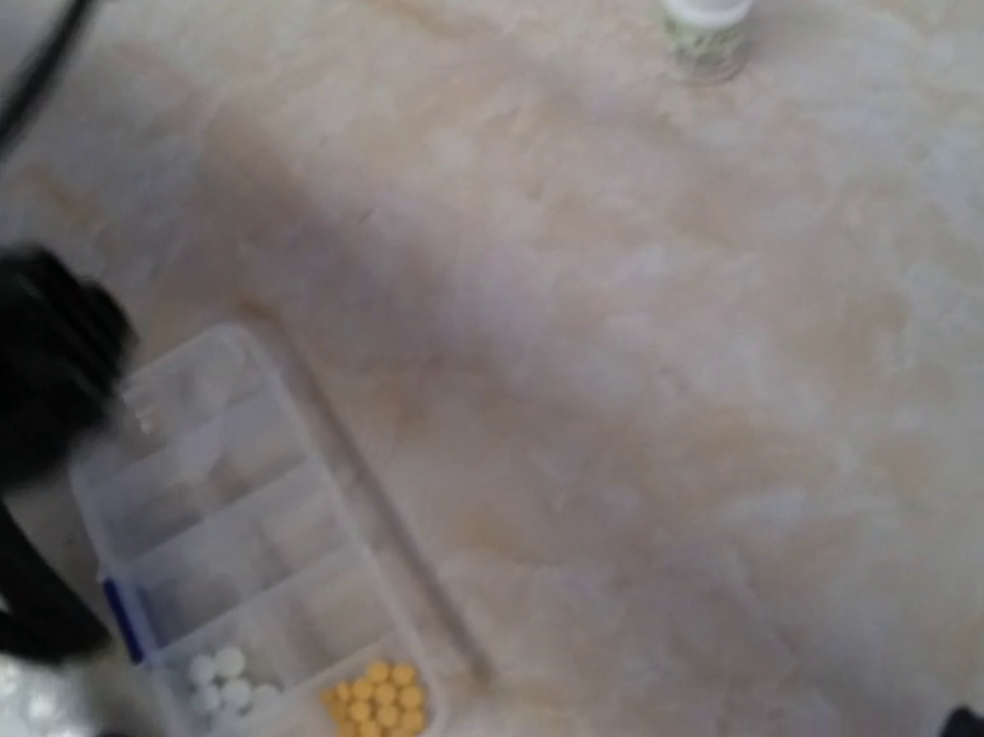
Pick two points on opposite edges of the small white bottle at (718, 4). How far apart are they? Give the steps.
Real span ~ 2.9 cm
Opposite edges: (663, 4), (751, 4)
Span in pixels = 751 - 663 = 88 px
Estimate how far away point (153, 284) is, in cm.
27.9
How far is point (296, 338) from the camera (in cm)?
26.6
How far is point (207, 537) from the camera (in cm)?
24.0
